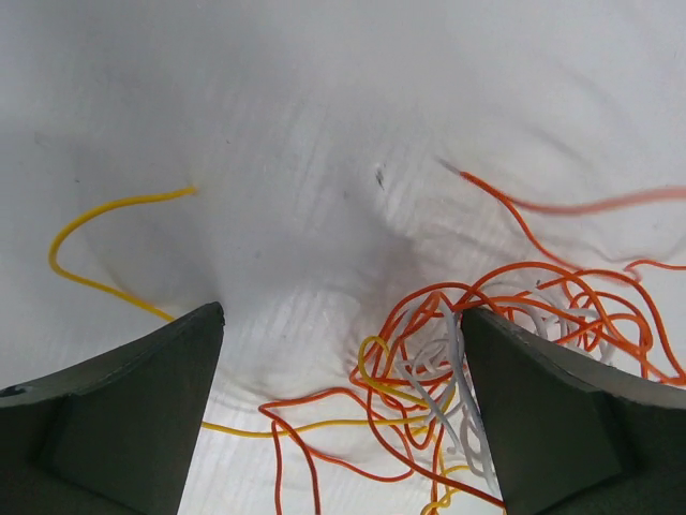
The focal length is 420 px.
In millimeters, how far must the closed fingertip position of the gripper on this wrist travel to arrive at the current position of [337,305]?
9

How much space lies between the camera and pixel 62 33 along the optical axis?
108 millimetres

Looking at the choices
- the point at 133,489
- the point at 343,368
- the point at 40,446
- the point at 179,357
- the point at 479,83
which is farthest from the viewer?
the point at 343,368

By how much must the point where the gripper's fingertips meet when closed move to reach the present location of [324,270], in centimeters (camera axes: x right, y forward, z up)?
(-0.6, 0.2, 1.5)

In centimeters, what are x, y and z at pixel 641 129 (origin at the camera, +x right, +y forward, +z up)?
(11.6, 16.3, 5.3)

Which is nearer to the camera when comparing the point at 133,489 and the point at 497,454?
the point at 133,489

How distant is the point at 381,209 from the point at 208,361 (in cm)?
7.6

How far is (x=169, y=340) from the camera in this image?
0.106 metres

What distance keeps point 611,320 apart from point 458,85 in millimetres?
130

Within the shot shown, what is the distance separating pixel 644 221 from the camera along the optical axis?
18.1 centimetres

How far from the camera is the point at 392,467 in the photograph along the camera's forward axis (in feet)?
0.649

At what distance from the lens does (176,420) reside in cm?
10.9

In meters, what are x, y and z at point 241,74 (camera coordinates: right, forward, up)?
(-0.030, 0.122, 0.055)

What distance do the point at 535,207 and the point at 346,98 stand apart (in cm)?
8.6

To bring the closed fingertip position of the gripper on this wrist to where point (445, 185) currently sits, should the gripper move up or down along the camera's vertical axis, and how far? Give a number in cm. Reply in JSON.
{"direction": "up", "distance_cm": 4.6}

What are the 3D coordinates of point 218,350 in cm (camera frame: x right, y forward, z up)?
(-4.4, 14.3, -2.9)

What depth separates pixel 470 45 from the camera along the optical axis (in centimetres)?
13.5

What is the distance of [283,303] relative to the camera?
0.152 meters

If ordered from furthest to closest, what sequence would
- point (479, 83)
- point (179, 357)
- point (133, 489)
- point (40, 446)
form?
point (479, 83), point (179, 357), point (133, 489), point (40, 446)

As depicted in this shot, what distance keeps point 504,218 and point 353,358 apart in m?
0.081

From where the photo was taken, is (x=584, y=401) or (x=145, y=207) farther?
(x=145, y=207)

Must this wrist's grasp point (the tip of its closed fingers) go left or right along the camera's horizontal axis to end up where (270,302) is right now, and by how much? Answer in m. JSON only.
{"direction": "left", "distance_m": 0.025}

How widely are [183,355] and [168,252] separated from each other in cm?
3.9

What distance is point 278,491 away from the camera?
181 mm

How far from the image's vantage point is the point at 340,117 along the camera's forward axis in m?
0.133

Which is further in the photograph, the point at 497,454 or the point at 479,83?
the point at 479,83

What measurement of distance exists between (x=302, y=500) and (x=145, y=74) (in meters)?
0.182
